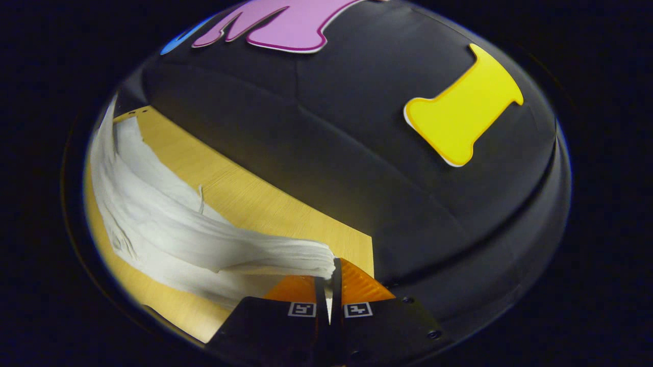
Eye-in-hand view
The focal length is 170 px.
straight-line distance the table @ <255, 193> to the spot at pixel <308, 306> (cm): 32.6
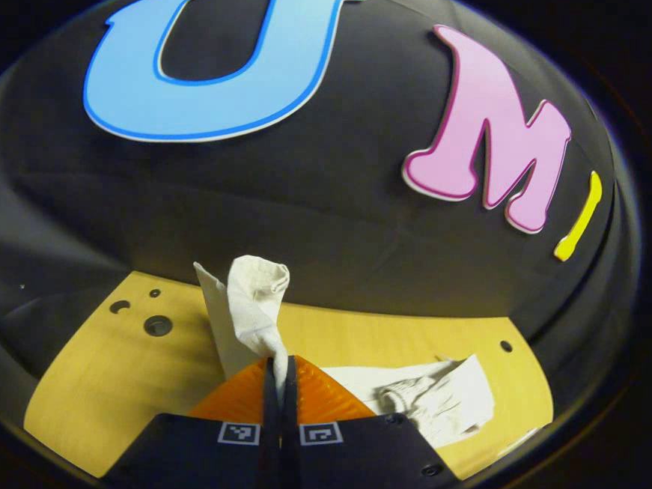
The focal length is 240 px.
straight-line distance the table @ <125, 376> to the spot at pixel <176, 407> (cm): 9.6
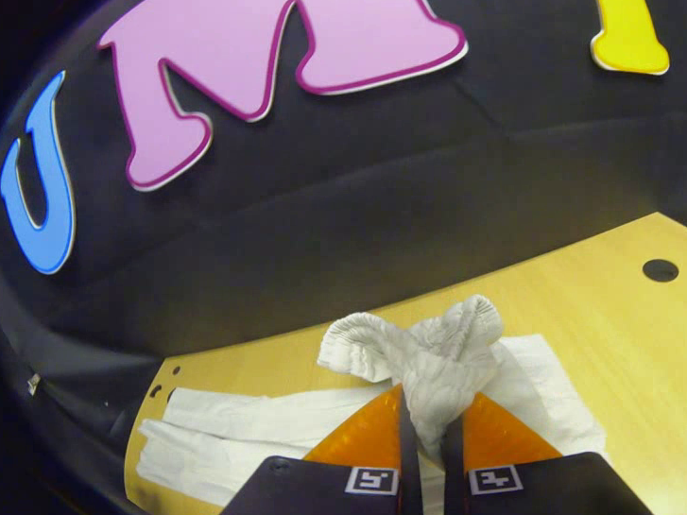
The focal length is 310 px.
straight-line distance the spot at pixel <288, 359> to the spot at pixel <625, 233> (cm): 77.5
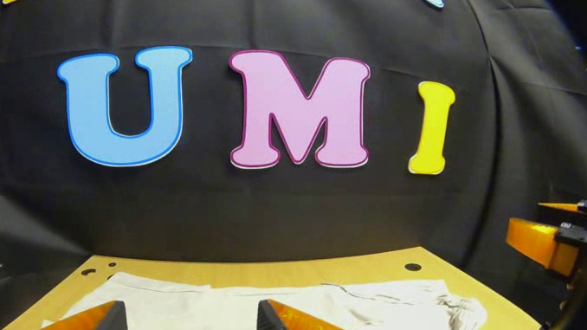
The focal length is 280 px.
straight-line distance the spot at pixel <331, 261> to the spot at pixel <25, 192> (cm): 92.6
